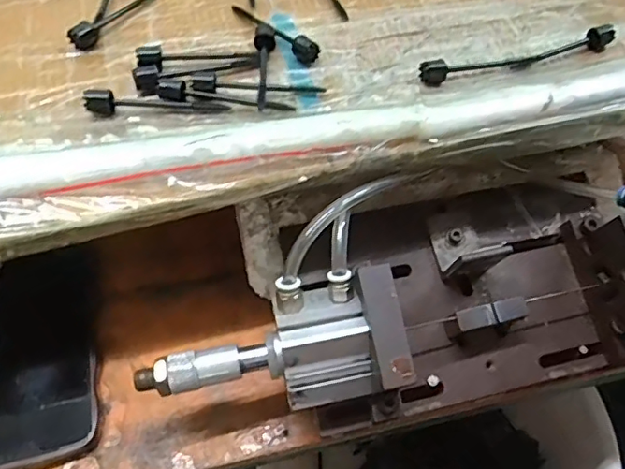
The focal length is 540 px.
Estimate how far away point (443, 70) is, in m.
0.380
